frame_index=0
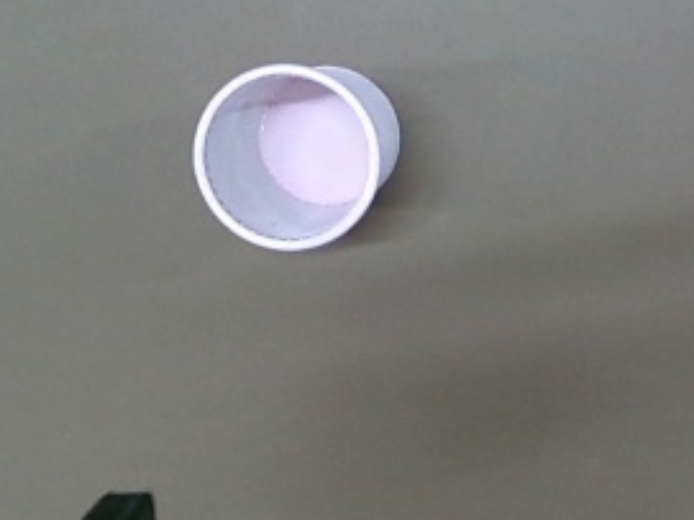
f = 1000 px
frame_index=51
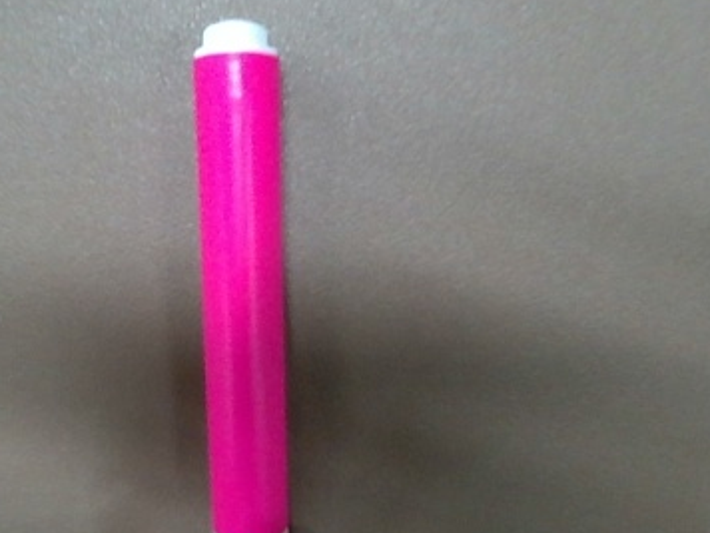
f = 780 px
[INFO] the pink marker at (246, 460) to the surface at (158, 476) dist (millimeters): 26
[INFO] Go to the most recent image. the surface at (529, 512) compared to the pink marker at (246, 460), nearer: pink marker at (246, 460)
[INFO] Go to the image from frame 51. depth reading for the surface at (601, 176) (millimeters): 151
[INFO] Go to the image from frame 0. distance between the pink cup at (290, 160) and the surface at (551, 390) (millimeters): 204
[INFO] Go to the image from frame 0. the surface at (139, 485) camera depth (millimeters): 655
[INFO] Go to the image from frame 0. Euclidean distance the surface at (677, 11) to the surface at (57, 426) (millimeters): 447
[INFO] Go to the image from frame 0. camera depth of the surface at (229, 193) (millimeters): 517
